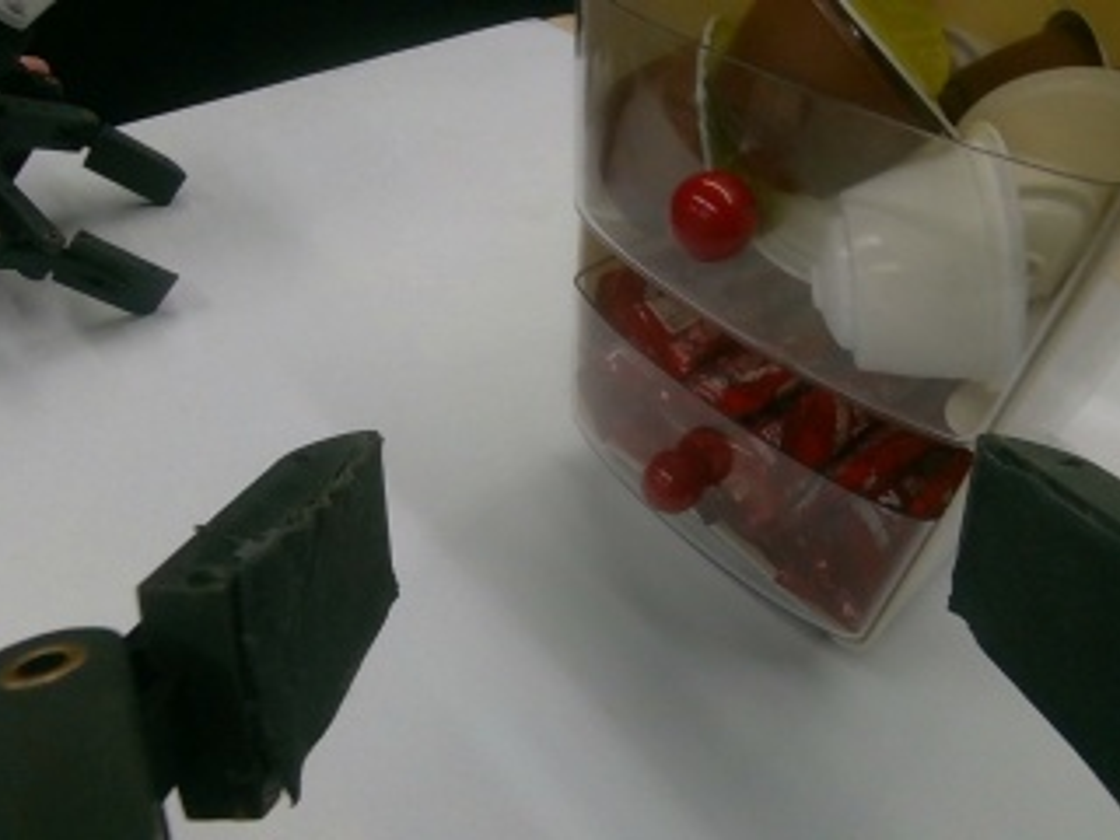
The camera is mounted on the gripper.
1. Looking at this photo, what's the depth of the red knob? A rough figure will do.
The camera is 16cm from the red knob.
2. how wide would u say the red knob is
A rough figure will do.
Something like 2cm.
